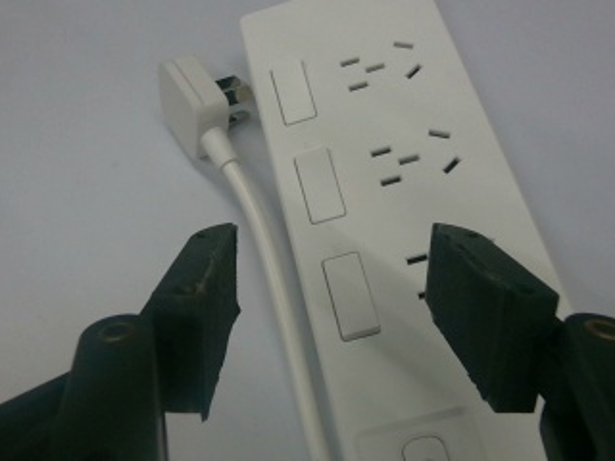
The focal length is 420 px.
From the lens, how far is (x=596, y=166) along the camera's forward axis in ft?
0.57

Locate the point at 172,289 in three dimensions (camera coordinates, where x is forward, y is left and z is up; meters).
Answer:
(0.072, 0.024, -0.010)

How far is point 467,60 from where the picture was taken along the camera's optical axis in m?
0.20

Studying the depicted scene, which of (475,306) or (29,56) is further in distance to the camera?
(29,56)

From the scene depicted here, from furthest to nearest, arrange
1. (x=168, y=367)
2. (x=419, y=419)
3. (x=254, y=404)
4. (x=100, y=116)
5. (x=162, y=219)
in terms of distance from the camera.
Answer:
(x=100, y=116), (x=162, y=219), (x=254, y=404), (x=419, y=419), (x=168, y=367)

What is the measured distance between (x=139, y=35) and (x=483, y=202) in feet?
0.66

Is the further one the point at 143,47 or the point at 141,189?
the point at 143,47

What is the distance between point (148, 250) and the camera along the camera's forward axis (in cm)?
19.0

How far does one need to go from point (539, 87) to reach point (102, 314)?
0.22 m

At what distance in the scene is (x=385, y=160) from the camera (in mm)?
161

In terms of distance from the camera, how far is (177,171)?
7.87 inches

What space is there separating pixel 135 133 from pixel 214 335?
0.541 ft

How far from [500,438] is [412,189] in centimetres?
8.6

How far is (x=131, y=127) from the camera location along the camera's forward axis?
0.693ft

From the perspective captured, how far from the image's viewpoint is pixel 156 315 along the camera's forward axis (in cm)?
6.9

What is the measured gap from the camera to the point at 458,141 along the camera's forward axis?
0.522 feet

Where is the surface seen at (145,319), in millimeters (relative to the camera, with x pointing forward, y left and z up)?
(69, 27, -15)

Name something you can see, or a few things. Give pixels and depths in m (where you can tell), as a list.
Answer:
- white square plug [191, 102]: 0.167 m
- round white cable [268, 260]
- rectangular white rocker switch [346, 294]: 0.147 m
